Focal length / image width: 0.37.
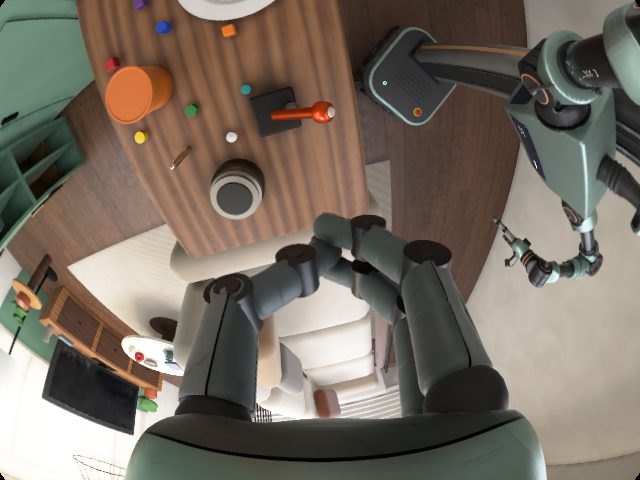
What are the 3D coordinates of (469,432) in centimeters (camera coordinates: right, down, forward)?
(2.2, 2.9, 2.2)

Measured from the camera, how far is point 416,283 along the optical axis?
0.065 metres

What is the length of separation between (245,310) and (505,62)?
82.8cm

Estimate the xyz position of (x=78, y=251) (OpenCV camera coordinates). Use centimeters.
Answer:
(-230.8, 11.0, 144.0)

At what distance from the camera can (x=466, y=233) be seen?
2.060 meters

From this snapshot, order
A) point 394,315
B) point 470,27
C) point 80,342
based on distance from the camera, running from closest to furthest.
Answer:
point 394,315 < point 470,27 < point 80,342

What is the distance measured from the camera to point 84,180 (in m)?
1.094

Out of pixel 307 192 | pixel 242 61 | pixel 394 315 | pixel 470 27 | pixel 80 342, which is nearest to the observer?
pixel 394 315

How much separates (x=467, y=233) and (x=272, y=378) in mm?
2134

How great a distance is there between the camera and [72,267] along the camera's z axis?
4.959 feet

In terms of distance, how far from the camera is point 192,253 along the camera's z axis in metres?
0.730

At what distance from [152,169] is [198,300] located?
0.624m

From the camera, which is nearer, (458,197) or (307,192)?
(307,192)

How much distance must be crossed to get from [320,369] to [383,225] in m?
2.493

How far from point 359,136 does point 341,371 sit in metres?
2.433

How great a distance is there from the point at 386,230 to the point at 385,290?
2.5 cm

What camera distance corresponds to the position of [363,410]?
369.1 cm

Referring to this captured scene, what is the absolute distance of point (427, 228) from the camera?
192.3 centimetres

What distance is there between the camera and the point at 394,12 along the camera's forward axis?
836mm

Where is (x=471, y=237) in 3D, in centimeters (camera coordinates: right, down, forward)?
(155.8, -2.6, 211.5)

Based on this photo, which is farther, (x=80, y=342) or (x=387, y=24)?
(x=80, y=342)

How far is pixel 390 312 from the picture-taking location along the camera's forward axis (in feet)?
0.298
